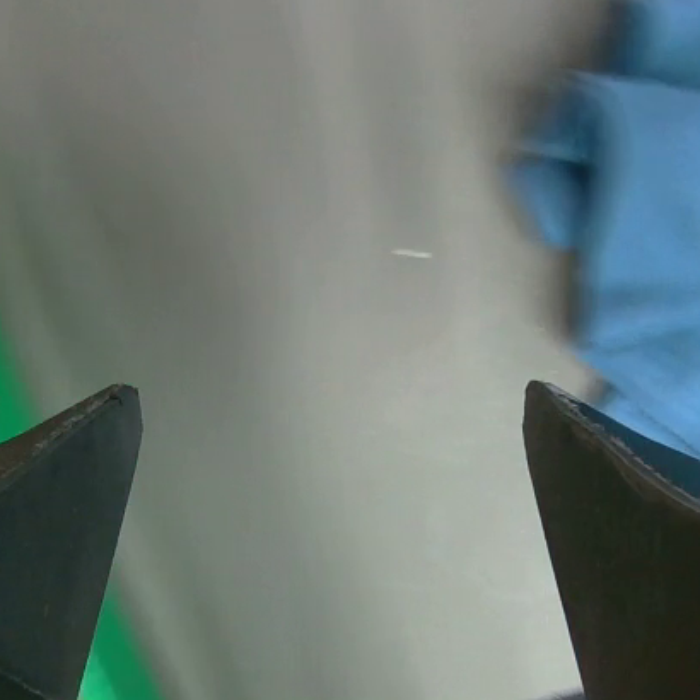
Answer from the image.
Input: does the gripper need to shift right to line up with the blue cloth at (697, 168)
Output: yes
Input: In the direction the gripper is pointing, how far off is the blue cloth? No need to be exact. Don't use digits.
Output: twelve centimetres
